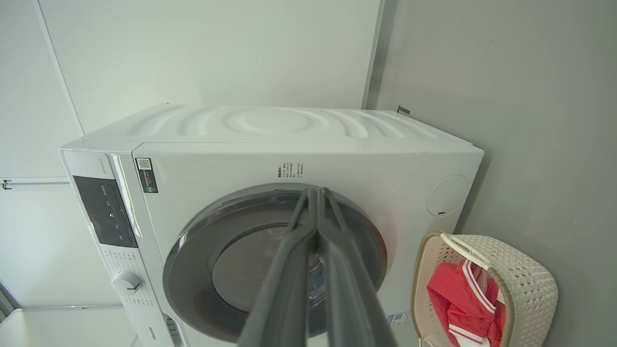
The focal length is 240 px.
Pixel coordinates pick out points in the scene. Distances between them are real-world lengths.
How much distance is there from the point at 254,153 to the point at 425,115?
0.605 m

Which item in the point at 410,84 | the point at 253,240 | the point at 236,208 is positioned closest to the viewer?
the point at 236,208

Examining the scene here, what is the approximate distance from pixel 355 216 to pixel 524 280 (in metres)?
0.277

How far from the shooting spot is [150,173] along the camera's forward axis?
0.387m

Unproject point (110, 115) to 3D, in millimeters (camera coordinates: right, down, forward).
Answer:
(-730, -276, 854)

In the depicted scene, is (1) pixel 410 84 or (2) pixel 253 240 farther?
(1) pixel 410 84

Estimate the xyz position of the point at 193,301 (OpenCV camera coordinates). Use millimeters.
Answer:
(-238, 230, 484)

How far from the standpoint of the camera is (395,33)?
830 mm

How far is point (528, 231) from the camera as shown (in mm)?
421

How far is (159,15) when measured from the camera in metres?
0.731

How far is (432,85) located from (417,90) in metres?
0.096

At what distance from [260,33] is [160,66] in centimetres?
35.9

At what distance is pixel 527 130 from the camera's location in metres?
0.432

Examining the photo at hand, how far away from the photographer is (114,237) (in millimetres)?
435

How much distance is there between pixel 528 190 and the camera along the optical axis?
0.425m

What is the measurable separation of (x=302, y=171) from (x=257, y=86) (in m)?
0.589

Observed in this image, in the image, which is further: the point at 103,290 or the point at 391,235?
the point at 103,290

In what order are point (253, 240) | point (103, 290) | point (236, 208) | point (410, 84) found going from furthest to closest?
1. point (103, 290)
2. point (410, 84)
3. point (253, 240)
4. point (236, 208)

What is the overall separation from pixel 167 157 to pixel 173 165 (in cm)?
1.5

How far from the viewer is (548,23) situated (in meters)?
0.392

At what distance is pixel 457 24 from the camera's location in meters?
0.586

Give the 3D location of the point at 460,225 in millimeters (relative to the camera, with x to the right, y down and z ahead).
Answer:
(365, 85, 562)

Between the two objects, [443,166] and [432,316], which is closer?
[443,166]
